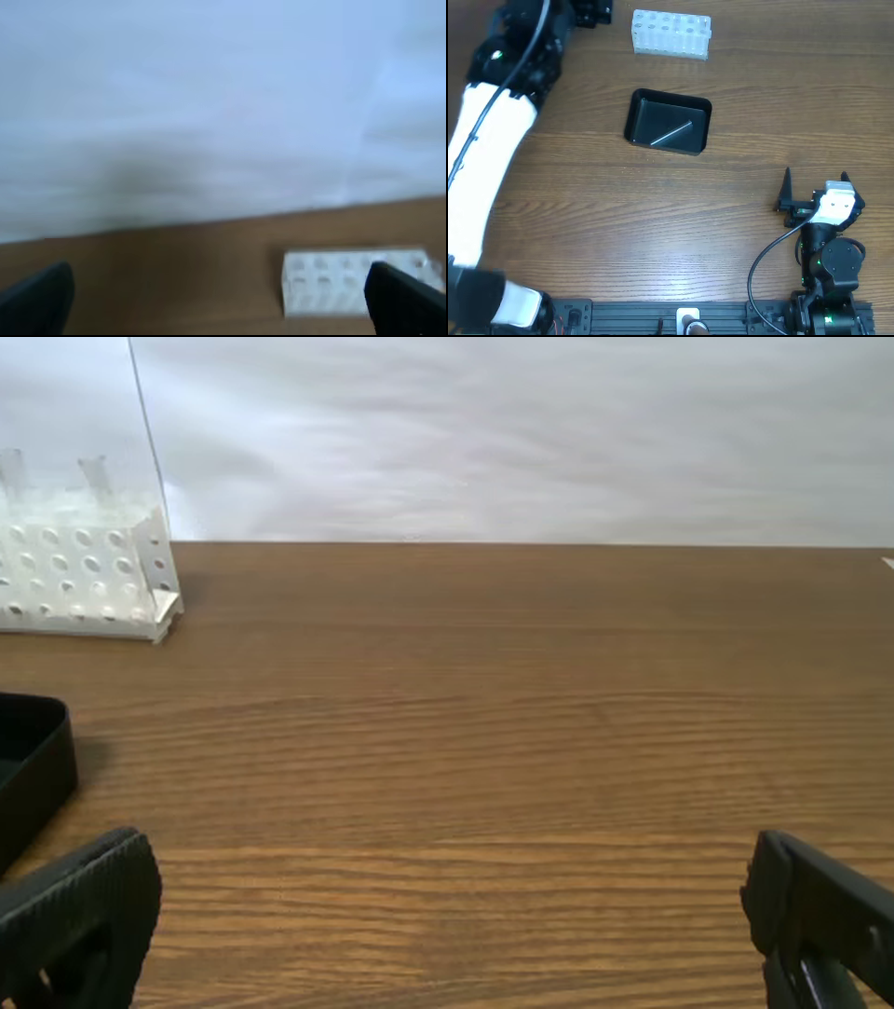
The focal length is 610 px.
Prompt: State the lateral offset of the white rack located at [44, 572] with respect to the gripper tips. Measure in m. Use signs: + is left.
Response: +0.301

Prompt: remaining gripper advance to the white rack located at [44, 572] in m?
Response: 0.300

